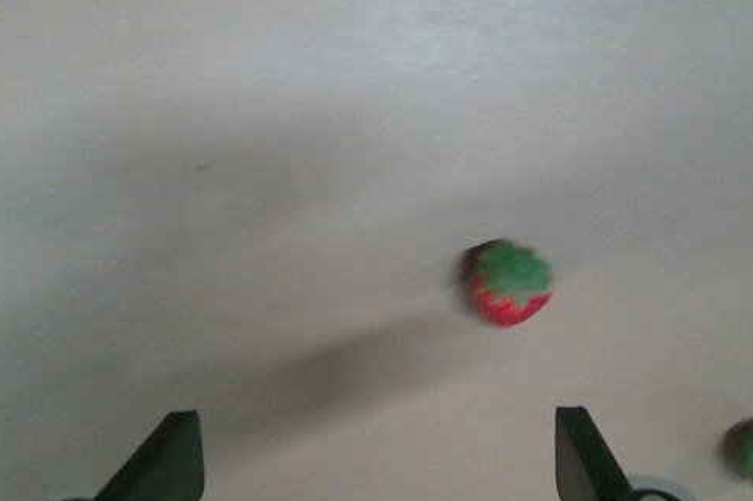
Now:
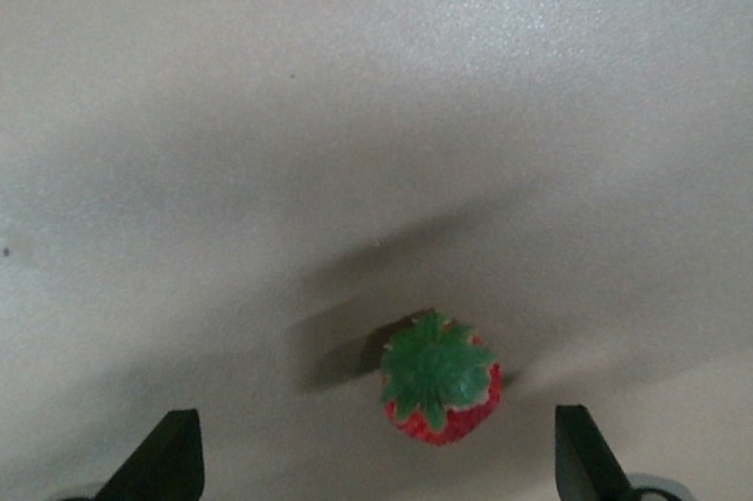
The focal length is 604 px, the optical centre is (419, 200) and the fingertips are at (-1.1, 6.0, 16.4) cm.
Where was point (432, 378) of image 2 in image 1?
[519, 275]
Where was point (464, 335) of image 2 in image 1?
[535, 252]
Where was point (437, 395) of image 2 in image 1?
[523, 286]
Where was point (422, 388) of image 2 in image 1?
[513, 281]
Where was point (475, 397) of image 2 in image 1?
[545, 289]
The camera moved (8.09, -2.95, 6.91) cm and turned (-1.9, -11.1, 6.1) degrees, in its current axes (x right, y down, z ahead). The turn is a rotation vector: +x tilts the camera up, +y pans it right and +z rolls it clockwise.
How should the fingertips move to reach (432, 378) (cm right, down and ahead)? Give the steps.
Match in image 1: (519, 275)
Lens distortion: small
Corrected for the turn = (519, 275) rotated by (1.9, 11.1, -6.1) degrees = (651, 240)
Shift in x = 651 - 432 = 219 px
Pixels from centre = 651 - 419 = 232 px
Depth = (focal length * move right - pixels from centre * move ahead) / shift = (604 * 8.09 - 232 * 6.91) / 219 = (4886.36 - 1603.12) / 219 = 3283.24 / 219 = 15.0 cm
Right of the camera = (x - centre x) * depth / focal length = (432 - 419) * 15.0 / 604 = 0.3 cm
Down from the camera = (y - centre y) * depth / focal length = (378 - 200) * 15.0 / 604 = 4.4 cm
Offset = (right, down, depth) - fingertips = (0.3, 4.4, 15.0) - (-1.1, 6.0, 16.4) = (1.4, -1.6, -1.4) cm
Would closing now pinch that exact spot? maybe
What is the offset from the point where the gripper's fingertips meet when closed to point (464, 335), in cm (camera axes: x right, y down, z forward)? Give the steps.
Match in image 1: (535, 252)
Lens distortion: small
Corrected for the turn = (535, 252) rotated by (1.9, 11.1, -6.1) degrees = (666, 215)
Shift in x = 666 - 464 = 202 px
Pixels from centre = 666 - 419 = 247 px
Depth = (focal length * move right - pixels from centre * move ahead) / shift = (604 * 8.09 - 247 * 6.91) / 202 = (4886.36 - 1706.77) / 202 = 3179.59 / 202 = 15.7 cm
Right of the camera = (x - centre x) * depth / focal length = (464 - 419) * 15.7 / 604 = 1.2 cm
Down from the camera = (y - centre y) * depth / focal length = (335 - 200) * 15.7 / 604 = 3.5 cm
Offset = (right, down, depth) - fingertips = (1.2, 3.5, 15.7) - (-1.1, 6.0, 16.4) = (2.3, -2.5, -0.7) cm
Would closing now pinch that exact spot? no
